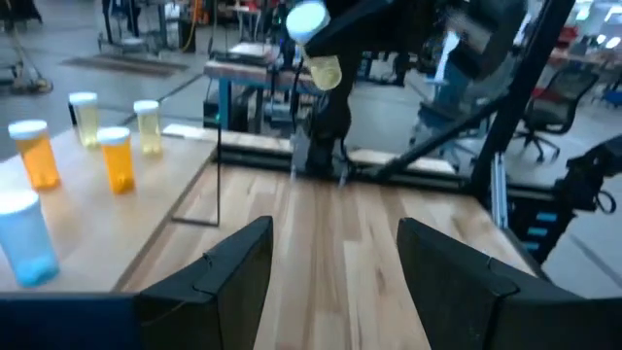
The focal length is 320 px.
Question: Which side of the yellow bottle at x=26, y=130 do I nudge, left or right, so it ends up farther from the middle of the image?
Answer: right

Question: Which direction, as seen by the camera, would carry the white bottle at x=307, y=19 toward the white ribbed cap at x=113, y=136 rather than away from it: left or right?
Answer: left

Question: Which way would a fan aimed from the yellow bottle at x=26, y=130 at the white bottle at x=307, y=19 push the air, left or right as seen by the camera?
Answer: right

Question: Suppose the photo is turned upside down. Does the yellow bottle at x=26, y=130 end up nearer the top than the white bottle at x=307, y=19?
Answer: yes

